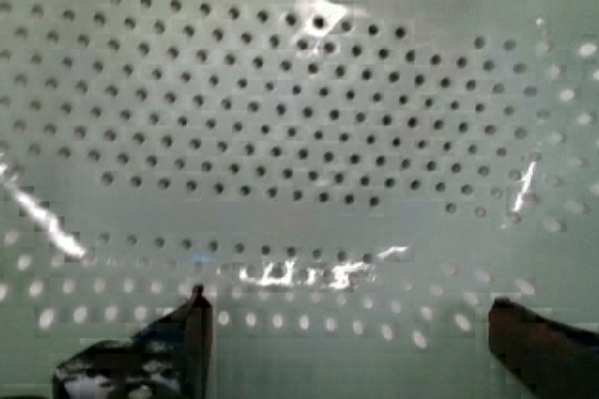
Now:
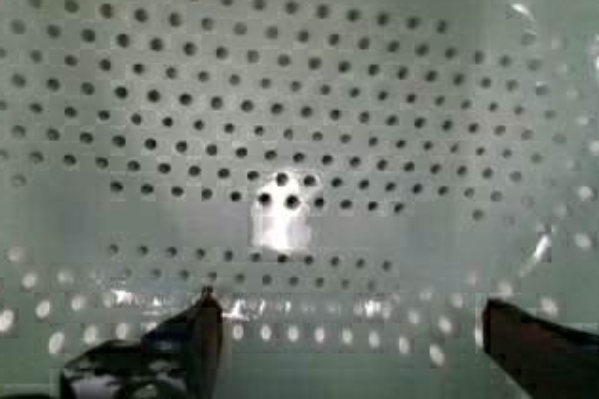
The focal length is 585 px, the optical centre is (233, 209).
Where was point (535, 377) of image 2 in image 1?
on the gripper
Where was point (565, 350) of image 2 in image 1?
on the gripper
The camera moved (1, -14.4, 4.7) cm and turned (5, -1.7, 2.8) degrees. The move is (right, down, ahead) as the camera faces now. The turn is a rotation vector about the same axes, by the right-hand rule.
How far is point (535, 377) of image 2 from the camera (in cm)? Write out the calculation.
Match in image 1: it moves with the camera, so can't triangulate
Estimated depth ~ 14.7 cm
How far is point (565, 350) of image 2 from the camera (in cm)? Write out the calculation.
Match in image 1: it moves with the camera, so can't triangulate
Estimated depth ~ 13.3 cm
